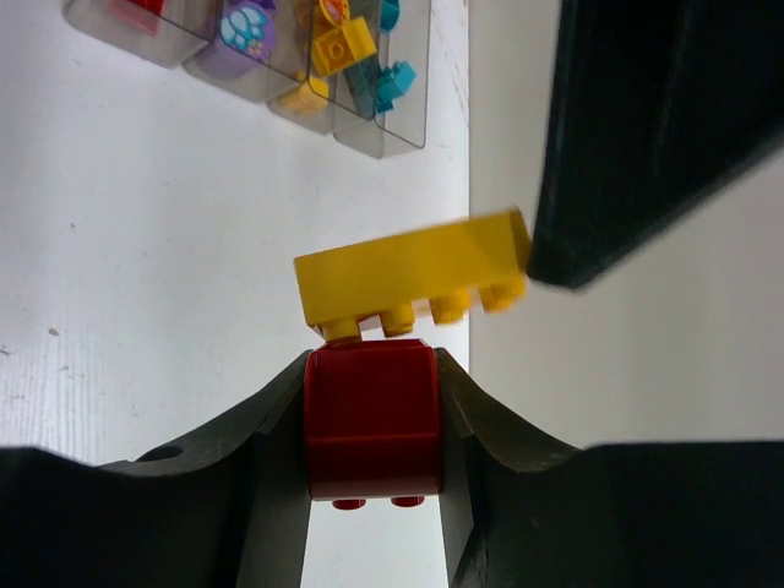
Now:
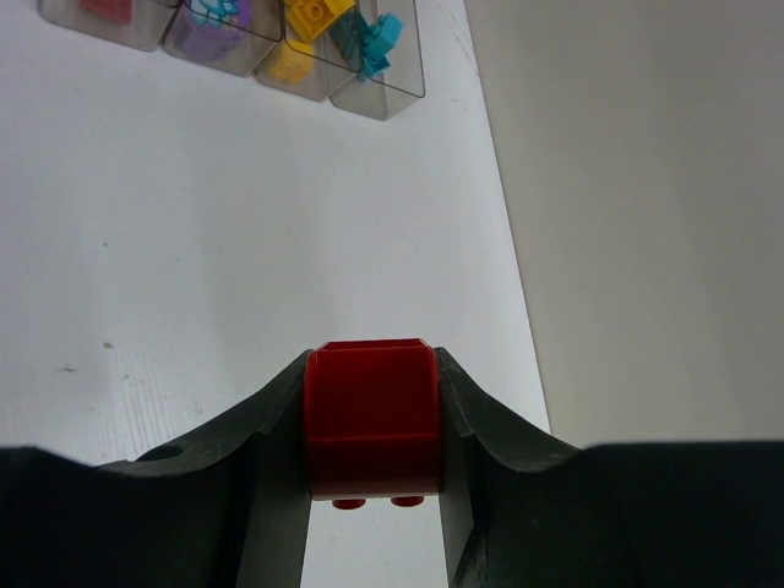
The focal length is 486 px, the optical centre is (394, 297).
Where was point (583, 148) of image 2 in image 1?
hidden
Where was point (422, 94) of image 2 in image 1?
[421, 145]
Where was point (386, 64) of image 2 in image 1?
[390, 106]
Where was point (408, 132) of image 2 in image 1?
[395, 172]
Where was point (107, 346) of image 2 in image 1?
[52, 332]
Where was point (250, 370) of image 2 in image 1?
[195, 380]
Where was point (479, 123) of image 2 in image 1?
[461, 175]
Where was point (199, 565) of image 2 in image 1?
on the gripper
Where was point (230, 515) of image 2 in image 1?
on the gripper
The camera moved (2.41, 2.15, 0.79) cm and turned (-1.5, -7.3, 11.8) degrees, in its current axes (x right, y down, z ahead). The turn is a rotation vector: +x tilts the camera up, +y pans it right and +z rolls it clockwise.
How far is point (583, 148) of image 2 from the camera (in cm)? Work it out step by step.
Match in image 1: hidden, so can't triangulate
Depth by eye ~ 56.4 cm
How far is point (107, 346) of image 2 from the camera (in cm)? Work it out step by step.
Match in image 1: (52, 332)
Lens distortion: small
Without the rotation = (52, 332) rotated by (1.5, 7.3, -11.8) degrees = (150, 375)
Disparity in x = 150 - 107 = 43 px
Pixels from centre = 150 - 394 = -244 px
Depth = (focal length * move right - pixels from centre * move ahead) / disparity = (486 * 2.41 - (-244) * 0.79) / 43 = (1171.26 - (-192.76)) / 43 = 1364.02 / 43 = 31.7 cm
